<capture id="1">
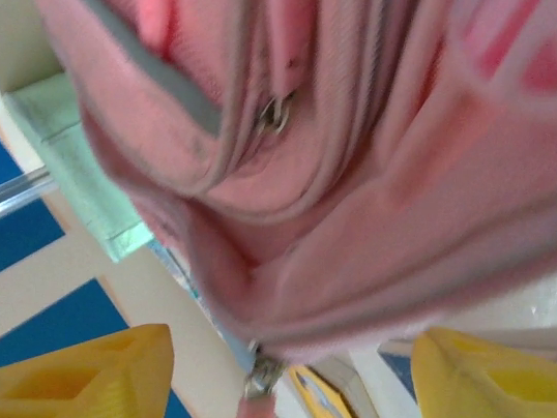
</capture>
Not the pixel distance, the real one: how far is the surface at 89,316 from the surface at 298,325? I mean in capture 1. 0.828 metres.
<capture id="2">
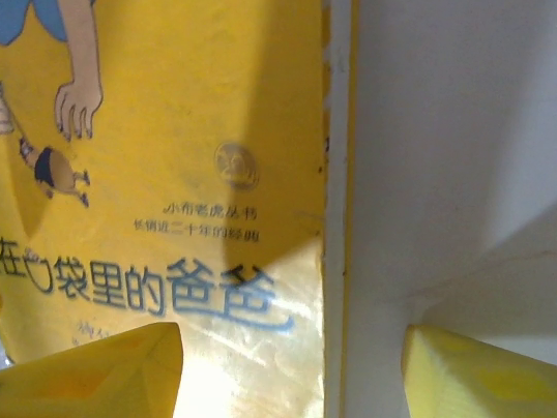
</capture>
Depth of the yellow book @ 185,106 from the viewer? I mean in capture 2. 0.085 metres.
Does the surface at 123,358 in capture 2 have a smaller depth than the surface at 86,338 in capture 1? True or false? True.
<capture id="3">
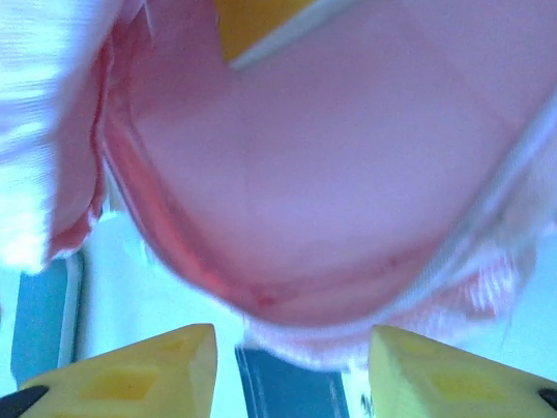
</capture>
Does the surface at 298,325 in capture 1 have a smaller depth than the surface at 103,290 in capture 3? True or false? True.
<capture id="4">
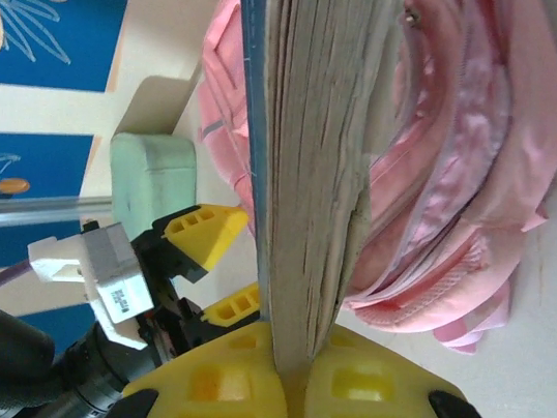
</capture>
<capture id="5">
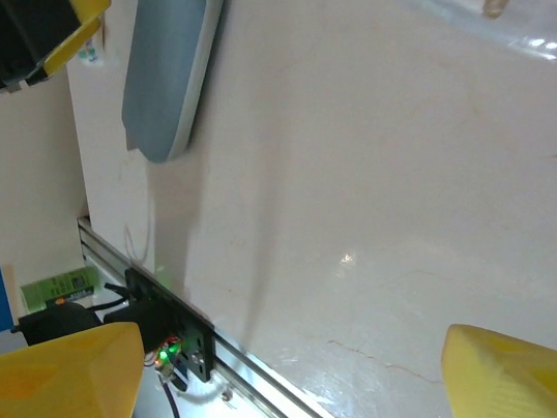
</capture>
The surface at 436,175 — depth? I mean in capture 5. 0.201 metres.
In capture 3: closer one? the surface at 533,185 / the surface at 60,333 The surface at 533,185.
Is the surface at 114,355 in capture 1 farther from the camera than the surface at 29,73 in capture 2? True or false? False.
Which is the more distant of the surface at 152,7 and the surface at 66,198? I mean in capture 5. The surface at 66,198.
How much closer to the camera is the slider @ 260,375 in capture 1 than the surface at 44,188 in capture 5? 0.564 metres.
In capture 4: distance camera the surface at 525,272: 0.275 metres.
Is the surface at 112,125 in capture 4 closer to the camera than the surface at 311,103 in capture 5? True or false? False.
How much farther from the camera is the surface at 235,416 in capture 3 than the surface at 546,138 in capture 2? 0.244 metres.
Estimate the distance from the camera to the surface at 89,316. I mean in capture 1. 0.810 metres.
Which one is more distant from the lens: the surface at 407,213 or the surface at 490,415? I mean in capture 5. The surface at 407,213.
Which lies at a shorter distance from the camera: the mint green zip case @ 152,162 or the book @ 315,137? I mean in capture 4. The book.
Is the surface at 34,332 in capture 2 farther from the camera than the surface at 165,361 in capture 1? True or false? True.
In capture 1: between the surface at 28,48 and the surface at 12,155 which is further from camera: The surface at 12,155.
